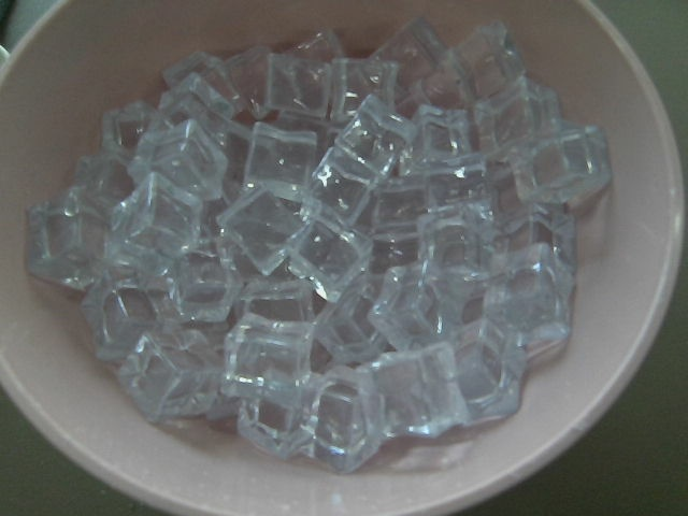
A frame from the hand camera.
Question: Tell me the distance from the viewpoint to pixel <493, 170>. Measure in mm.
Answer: approx. 181 mm

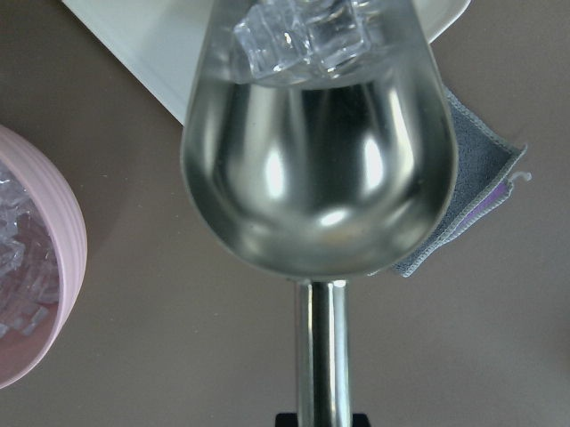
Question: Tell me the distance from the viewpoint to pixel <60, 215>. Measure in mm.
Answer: approx. 253 mm

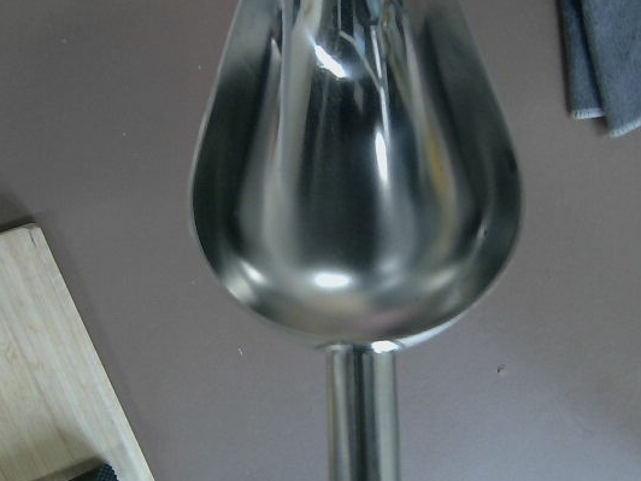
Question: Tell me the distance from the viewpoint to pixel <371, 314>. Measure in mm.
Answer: approx. 130 mm

